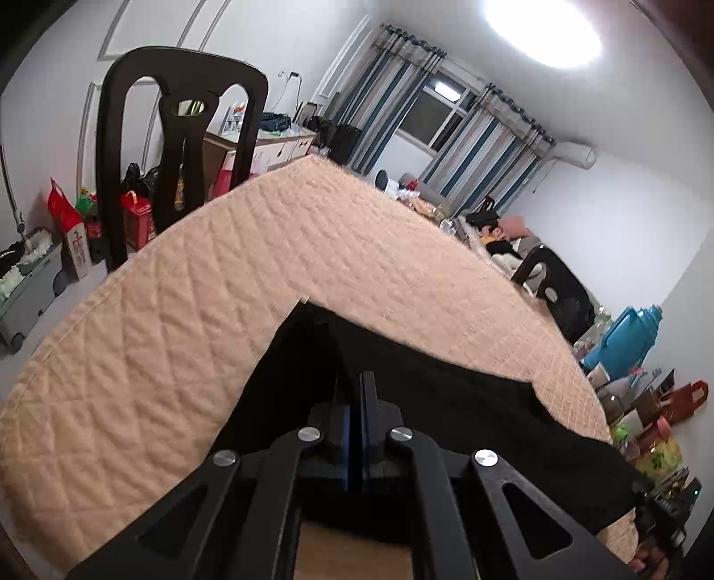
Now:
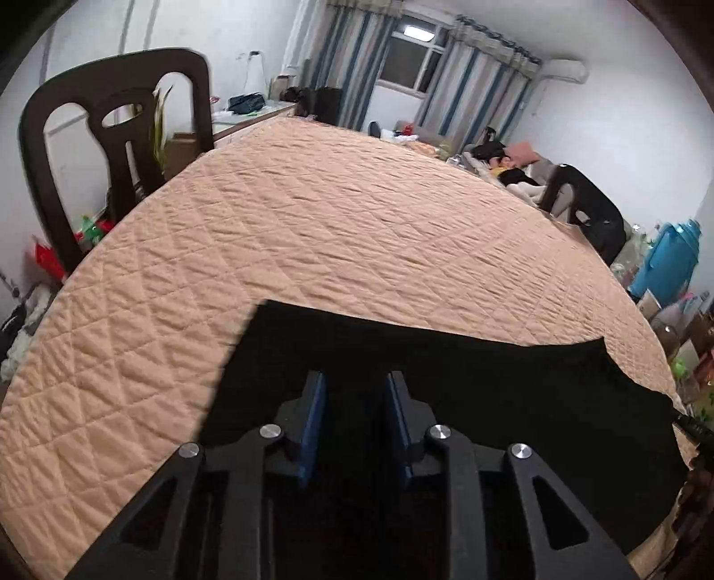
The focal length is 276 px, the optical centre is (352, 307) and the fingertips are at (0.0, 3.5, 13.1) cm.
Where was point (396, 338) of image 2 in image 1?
[379, 349]
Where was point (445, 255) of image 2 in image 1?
[421, 302]
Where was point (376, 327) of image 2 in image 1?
[371, 334]
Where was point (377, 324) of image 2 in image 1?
[371, 333]
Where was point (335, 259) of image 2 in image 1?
[347, 286]
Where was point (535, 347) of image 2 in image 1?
[474, 372]
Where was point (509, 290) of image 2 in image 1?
[464, 337]
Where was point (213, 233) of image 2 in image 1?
[266, 243]
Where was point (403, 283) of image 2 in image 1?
[390, 313]
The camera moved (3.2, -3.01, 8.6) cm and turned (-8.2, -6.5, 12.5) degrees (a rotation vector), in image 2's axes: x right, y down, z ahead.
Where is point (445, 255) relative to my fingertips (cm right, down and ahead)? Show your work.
Same point in image 1: (421, 302)
Lens distortion: too large to triangulate
Estimated depth ~ 25.4 cm
Right of the camera ~ 9.0 cm
Down from the camera ~ -5.0 cm
From the fingertips = (right, down, depth) - fingertips = (9.0, -5.0, 25.4) - (0.0, 3.5, 13.1) = (9.0, -8.5, 12.3) cm
Would the fingertips close on that exact spot? no
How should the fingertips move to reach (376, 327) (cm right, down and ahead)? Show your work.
Same point in image 1: (371, 334)
Lens distortion: small
Corrected for the turn = (371, 334) rotated by (8.2, 6.5, -12.5) degrees = (404, 287)
Shift in y = 287 - 327 = -40 px
Pixels from centre = 287 - 307 = -20 px
Depth = (focal length * move down - pixels from centre * move ahead) / shift = (276 * (-3.01) - (-20) * 8.6) / (-40) = (-830.76 - (-172)) / (-40) = -658.76 / (-40) = 16.5 cm
Right of the camera = (x - centre x) * depth / focal length = (376 - 352) * 16.5 / 276 = 1.4 cm
Down from the camera = (y - centre y) * depth / focal length = (327 - 307) * 16.5 / 276 = 1.2 cm
From the fingertips = (right, down, depth) - fingertips = (1.4, 1.2, 16.5) - (0.0, 3.5, 13.1) = (1.4, -2.3, 3.4) cm
Would the fingertips close on that exact spot? no
